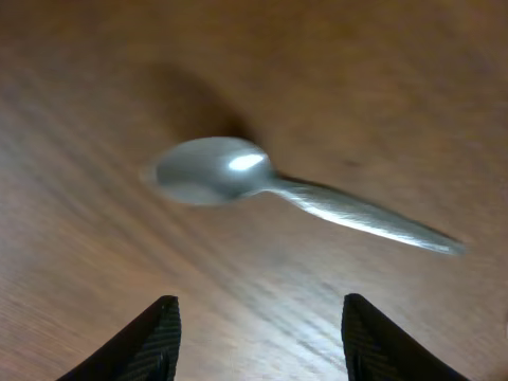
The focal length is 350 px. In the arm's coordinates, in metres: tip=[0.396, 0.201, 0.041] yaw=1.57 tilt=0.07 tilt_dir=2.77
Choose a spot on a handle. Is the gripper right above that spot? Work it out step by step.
Handle: pixel (322, 201)
Going straight down, the gripper lands at: (258, 226)
Error right in the image ~ 0.025 m
Error up in the image ~ 0.011 m
Image right, in the arm's axes = (cos(yaw), sin(yaw)) = (cos(1.57), sin(1.57)) = (0.001, 1.000)
Image up, in the arm's axes = (-sin(yaw), cos(yaw)) = (-1.000, 0.001)
Move = error right * image right + error up * image up = 0.025 * (0.001, 1.000) + 0.011 * (-1.000, 0.001) = (-0.011, 0.025) m
Target = tip + move = (0.396, 0.201) + (-0.011, 0.025) = (0.385, 0.226) m
Length of the move = sqrt((-0.011)**2 + 0.025**2) = 0.027 m
Lined up (within 0.02 m)? 0.027 >= 0.02, so no
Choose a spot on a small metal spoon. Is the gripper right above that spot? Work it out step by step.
Small metal spoon: pixel (214, 170)
Going straight down, the gripper lands at: (258, 226)
Error right in the image ~ -0.017 m
Error up in the image ~ 0.025 m
Image right, in the arm's axes = (cos(yaw), sin(yaw)) = (cos(1.57), sin(1.57)) = (0.001, 1.000)
Image up, in the arm's axes = (-sin(yaw), cos(yaw)) = (-1.000, 0.001)
Move = error right * image right + error up * image up = -0.017 * (0.001, 1.000) + 0.025 * (-1.000, 0.001) = (-0.025, -0.017) m
Target = tip + move = (0.396, 0.201) + (-0.025, -0.017) = (0.371, 0.184) m
Length of the move = sqrt((-0.025)**2 + (-0.017)**2) = 0.030 m
Lined up (within 0.02 m)? 0.030 >= 0.02, so no
